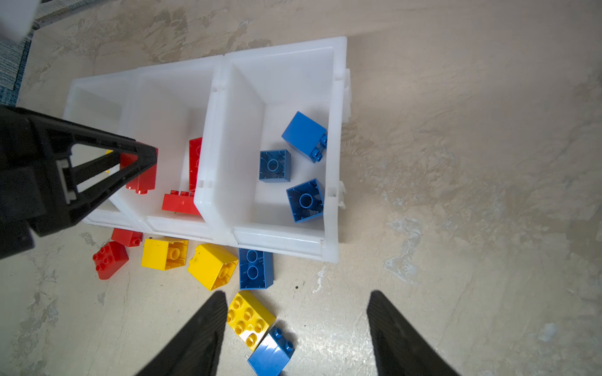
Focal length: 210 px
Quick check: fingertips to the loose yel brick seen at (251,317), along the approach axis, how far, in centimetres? 8.0 centimetres
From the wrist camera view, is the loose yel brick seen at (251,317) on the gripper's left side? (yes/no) yes
